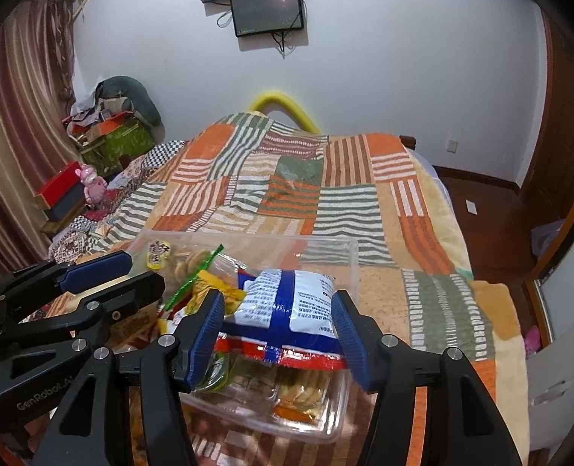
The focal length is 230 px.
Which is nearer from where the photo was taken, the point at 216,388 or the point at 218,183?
the point at 216,388

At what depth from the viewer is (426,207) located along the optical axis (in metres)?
0.40

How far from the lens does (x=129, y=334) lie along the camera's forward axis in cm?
14.5

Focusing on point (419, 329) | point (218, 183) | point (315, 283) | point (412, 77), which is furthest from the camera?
point (412, 77)

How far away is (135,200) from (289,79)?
45.56 inches

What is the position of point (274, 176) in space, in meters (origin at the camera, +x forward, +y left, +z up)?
(0.515, 0.028, 0.126)

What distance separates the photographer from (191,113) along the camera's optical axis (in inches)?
55.11

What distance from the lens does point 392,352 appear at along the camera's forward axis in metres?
0.07

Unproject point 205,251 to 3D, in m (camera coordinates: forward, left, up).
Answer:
(0.217, 0.079, -0.017)

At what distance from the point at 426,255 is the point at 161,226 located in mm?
534

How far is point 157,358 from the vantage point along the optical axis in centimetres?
6.1

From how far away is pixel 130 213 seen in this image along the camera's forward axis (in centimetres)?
51.2

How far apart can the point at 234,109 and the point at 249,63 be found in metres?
0.35

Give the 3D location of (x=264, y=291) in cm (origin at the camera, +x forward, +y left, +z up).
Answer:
(13.6, 1.4, -3.5)

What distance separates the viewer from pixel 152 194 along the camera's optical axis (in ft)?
1.81

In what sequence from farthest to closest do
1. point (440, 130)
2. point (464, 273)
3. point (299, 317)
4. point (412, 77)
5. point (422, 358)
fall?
1. point (440, 130)
2. point (412, 77)
3. point (464, 273)
4. point (299, 317)
5. point (422, 358)

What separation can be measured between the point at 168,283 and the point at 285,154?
48.6 centimetres

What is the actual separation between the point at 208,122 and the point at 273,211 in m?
1.34

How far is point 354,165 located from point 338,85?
988 mm

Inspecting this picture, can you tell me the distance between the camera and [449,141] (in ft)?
4.17

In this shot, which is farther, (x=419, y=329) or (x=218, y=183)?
(x=218, y=183)

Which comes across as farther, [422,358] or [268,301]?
[268,301]

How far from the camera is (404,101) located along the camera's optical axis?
1.17 meters
